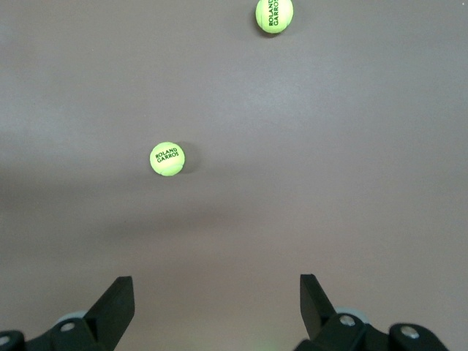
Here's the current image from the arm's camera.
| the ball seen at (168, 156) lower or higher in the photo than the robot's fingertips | higher |
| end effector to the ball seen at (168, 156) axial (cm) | 39 |
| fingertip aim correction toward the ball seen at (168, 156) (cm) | 11 left; 5 up |
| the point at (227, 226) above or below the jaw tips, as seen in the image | above |
